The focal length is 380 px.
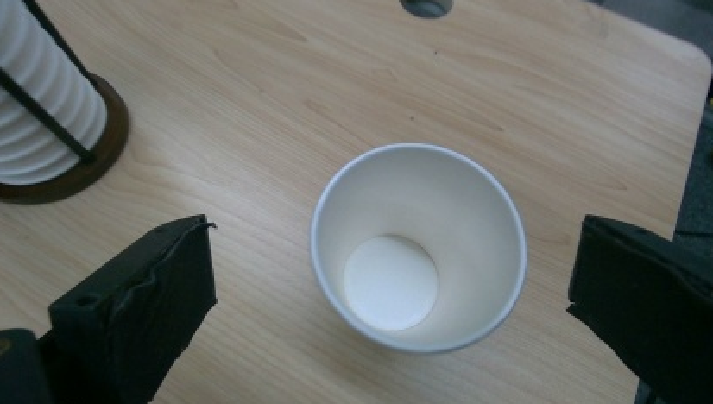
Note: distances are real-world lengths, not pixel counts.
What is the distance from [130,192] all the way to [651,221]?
357 mm

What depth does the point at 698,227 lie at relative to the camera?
928 mm

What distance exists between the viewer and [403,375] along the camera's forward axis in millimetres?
213

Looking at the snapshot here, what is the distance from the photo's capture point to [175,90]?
0.287 meters

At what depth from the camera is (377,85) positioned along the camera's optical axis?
297mm

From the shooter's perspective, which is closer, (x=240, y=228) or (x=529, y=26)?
(x=240, y=228)

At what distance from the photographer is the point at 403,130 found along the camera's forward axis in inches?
11.05

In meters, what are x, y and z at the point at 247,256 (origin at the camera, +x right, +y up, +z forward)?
(-0.069, -0.034, 0.237)

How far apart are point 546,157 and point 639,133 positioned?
0.083 meters

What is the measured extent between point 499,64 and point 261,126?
0.202 meters

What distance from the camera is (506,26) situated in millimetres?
332

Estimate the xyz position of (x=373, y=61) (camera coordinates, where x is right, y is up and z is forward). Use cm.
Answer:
(1.4, 11.5, 30.7)

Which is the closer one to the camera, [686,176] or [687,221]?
[686,176]

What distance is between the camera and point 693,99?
0.306 m

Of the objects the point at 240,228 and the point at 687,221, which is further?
the point at 687,221

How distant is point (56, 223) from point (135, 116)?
9.0 centimetres

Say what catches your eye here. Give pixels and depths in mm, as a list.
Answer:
- cup (418, 247): 243 mm

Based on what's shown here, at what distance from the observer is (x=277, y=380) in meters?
0.209
